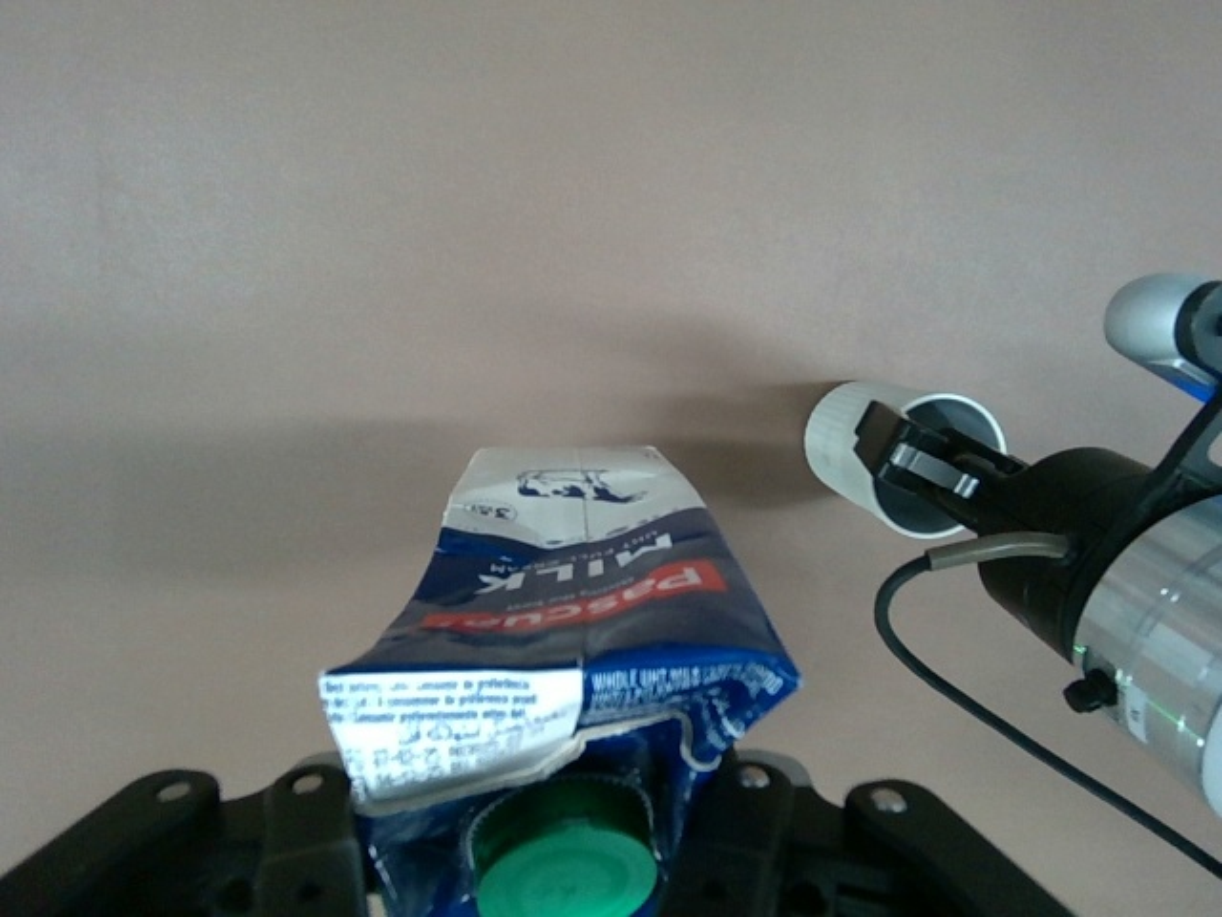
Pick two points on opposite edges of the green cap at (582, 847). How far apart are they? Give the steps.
Physical span ≈ 2.8 cm
Edges: (468, 847), (652, 847)
Span in the image = 652 - 468 = 184 px
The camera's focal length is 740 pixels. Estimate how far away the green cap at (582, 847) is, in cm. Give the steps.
Depth = focal length · physical span / span in the image = 740 · 2.8 / 184 = 11.3 cm
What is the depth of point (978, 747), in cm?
54.7
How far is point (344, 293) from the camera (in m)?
0.43
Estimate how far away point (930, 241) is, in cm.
46.7
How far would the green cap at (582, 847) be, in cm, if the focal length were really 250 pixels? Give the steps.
Depth = focal length · physical span / span in the image = 250 · 2.8 / 184 = 3.8 cm
